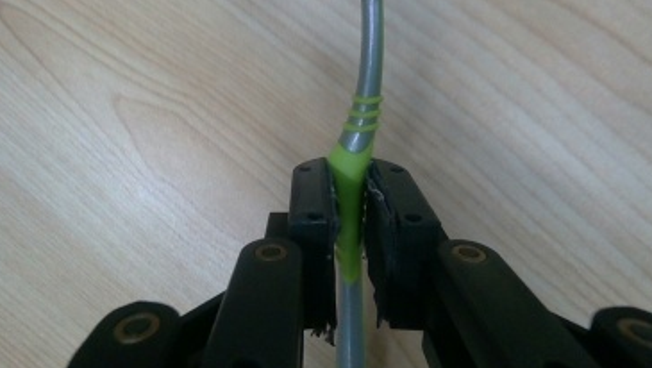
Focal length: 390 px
The surface at (x=142, y=136) sits 13.9 centimeters from the camera.
The photo places the surface at (x=177, y=108) at a depth of 13.9 centimeters.
From the viewpoint of this photo, the surface at (x=202, y=13) is 13.9 centimeters away.
The estimated distance from the surface at (x=142, y=136) to the surface at (x=177, y=108) is 1.7 centimeters.
A string stretched from the surface at (x=202, y=13) to the surface at (x=66, y=179) would measure 7.9 centimeters.
The depth of the surface at (x=66, y=179) is 13.8 centimeters.
